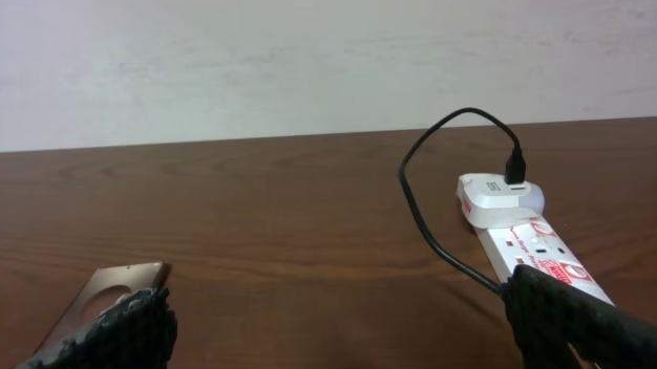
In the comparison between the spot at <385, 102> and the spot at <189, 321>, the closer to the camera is the spot at <189, 321>.
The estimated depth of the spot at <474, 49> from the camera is 53 centimeters.
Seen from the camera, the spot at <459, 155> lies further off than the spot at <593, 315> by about 44 centimeters.
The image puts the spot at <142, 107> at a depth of 61 centimeters.
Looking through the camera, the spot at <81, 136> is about 65 centimeters away.
